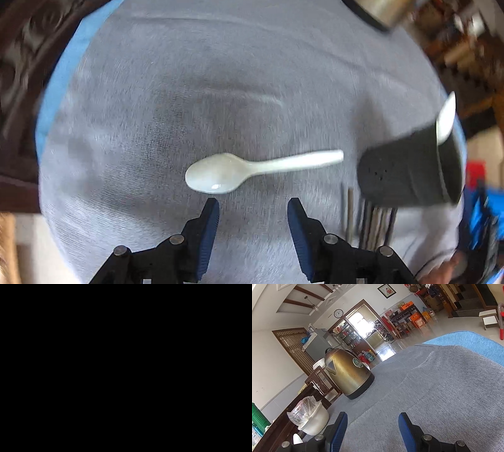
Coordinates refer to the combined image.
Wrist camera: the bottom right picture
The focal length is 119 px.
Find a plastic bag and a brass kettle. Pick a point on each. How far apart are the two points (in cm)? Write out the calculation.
Plastic bag: pixel (303, 410), depth ≈ 43.5 cm
Brass kettle: pixel (349, 374), depth ≈ 45.4 cm
Gap across the image ≈ 25.8 cm
Depth gap = 45.4 - 43.5 = 1.9 cm
Distance = √(gap across the image² + depth gap²) = √(25.8² + 1.9²) = 25.9 cm
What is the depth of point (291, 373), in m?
1.99
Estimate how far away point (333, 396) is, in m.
1.61
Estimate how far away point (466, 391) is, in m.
0.14
